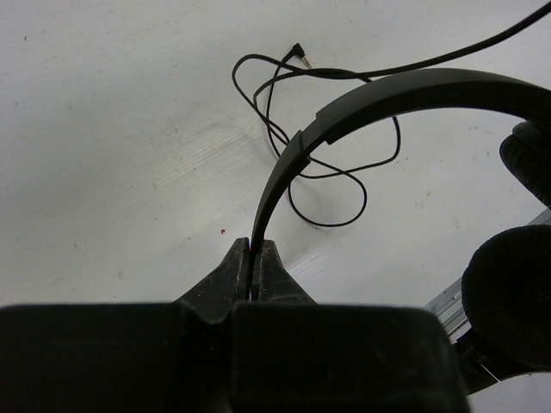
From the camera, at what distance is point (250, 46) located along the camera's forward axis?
0.328 m

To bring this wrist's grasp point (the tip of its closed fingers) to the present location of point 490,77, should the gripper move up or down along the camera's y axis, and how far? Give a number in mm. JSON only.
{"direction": "up", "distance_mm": 54}

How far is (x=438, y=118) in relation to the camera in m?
0.386

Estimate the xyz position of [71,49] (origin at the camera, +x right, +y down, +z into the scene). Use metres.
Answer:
(-0.169, -0.137, 0.286)

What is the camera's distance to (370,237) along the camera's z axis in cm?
36.0

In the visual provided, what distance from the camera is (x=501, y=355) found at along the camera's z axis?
162mm

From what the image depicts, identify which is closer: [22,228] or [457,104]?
[457,104]

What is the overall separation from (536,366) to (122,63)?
13.86 inches

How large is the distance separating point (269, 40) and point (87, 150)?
0.200 meters

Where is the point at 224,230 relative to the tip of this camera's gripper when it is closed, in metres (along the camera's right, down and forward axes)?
(-0.037, 0.002, 0.170)

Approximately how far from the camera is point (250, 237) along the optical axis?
0.325 meters

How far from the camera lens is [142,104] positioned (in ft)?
0.986

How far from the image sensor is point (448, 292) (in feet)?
1.270

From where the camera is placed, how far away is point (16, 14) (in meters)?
0.275

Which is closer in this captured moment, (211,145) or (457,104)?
(457,104)

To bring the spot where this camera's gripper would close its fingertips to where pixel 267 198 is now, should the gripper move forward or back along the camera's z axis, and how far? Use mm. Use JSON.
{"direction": "back", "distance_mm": 33}

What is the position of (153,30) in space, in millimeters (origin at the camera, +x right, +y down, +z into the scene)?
(-105, -163, 304)

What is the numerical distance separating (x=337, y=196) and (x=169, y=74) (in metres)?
0.201

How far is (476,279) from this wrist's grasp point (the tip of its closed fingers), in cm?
11.7

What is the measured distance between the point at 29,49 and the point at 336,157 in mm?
289

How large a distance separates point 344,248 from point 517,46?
13.61 inches

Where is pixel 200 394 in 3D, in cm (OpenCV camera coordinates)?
(-1.0, 2.7, 4.9)

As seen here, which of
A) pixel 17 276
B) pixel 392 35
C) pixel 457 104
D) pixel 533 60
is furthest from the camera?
pixel 533 60

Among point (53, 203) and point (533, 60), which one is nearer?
point (53, 203)

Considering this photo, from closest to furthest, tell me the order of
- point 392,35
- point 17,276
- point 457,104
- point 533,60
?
1. point 457,104
2. point 17,276
3. point 392,35
4. point 533,60

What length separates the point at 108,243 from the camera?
0.956 ft

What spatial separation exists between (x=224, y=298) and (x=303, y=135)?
2.34 inches
